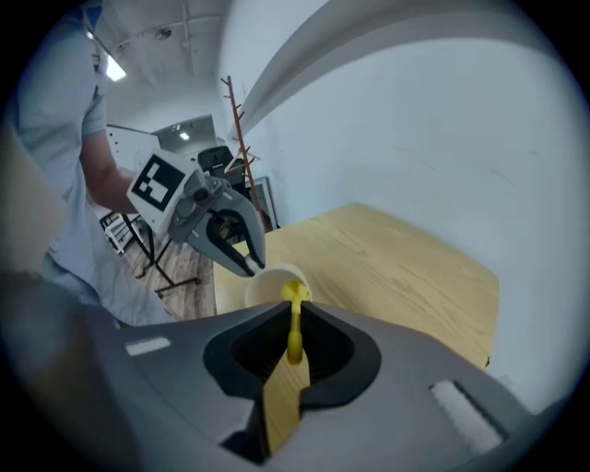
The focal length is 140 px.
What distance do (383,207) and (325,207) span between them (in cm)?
36.2

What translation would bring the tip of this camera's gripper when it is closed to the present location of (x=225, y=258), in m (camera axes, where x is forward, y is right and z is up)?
(0.060, -0.084, 0.020)

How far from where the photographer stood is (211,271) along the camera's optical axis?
1468 mm

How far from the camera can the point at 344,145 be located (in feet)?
1.656

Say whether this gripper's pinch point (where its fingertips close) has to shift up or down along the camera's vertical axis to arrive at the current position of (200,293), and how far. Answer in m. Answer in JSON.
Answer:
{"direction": "down", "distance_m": 0.569}

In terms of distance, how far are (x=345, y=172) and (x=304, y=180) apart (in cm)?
35.9

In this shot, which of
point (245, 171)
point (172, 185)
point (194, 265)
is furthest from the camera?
point (194, 265)

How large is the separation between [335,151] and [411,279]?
1.883ft

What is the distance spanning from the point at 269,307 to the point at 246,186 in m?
1.482

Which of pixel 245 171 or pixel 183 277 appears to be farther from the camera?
pixel 183 277

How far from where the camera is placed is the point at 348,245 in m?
0.353

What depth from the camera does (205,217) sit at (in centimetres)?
16.2

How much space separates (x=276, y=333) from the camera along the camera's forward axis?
8.1cm

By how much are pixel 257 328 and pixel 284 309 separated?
0.107 feet

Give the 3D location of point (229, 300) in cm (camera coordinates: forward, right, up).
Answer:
(25.4, -13.8, -14.0)

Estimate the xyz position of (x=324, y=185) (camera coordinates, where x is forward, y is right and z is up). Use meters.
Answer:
(0.727, 0.156, 0.259)

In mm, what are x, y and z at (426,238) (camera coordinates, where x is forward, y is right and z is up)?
(330, 393, -15)

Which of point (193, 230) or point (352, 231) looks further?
point (352, 231)

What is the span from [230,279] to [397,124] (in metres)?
0.628

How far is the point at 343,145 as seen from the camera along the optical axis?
1.671ft

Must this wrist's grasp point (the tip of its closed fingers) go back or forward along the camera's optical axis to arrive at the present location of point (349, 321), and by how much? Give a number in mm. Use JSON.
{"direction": "back", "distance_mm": 39}

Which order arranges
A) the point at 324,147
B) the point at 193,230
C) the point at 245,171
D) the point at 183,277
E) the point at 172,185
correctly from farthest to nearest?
the point at 183,277 > the point at 245,171 > the point at 324,147 > the point at 193,230 > the point at 172,185

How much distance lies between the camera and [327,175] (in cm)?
67.2

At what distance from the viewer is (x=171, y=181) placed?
0.124 m

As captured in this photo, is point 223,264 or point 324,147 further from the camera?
point 324,147

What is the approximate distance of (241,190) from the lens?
131.8cm

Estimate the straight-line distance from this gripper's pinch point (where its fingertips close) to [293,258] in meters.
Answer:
0.232
